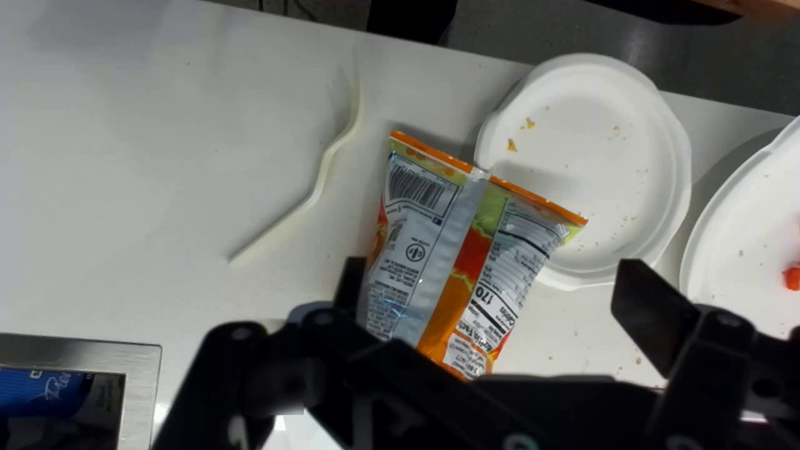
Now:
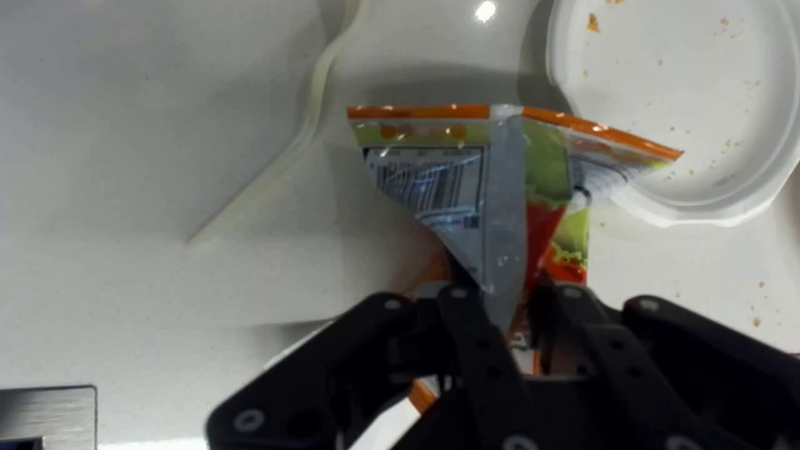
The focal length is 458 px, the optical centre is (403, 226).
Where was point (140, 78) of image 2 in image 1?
[211, 151]
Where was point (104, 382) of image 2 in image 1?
[167, 344]
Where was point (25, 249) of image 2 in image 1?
[129, 254]
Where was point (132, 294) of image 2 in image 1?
[191, 290]
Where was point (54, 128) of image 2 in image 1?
[155, 179]
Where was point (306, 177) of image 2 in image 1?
[311, 223]
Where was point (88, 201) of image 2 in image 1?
[170, 227]
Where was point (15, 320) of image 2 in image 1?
[118, 298]
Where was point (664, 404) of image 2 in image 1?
on the gripper
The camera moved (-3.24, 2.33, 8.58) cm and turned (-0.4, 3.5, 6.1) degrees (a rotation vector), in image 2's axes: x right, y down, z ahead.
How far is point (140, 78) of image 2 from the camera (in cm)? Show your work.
Same point in image 1: (211, 151)
Lens distortion: small
Corrected for the turn = (211, 151) rotated by (0.4, -3.5, -6.1) degrees = (170, 168)
Disparity in y = 168 - 78 = 90 px
Pixels from centre = 168 - 226 = -58 px
Depth = (focal length × move down - pixels from centre × move ahead) / disparity = (458 × 2.33 - (-58) × 8.58) / 90 = (1067.14 - (-497.64)) / 90 = 1564.78 / 90 = 17.4 cm
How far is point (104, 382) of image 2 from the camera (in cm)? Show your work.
Same point in image 1: (167, 344)
Lens distortion: small
Corrected for the turn = (167, 344) rotated by (0.4, -3.5, -6.1) degrees = (145, 371)
Disparity in x = 145 - 104 = 41 px
Pixels from centre = 145 - 403 = -258 px
Depth = (focal length × move right - pixels from centre × move ahead) / disparity = (458 × (-3.24) - (-258) × 8.58) / 41 = (-1483.92 - (-2213.64)) / 41 = 729.72 / 41 = 17.8 cm
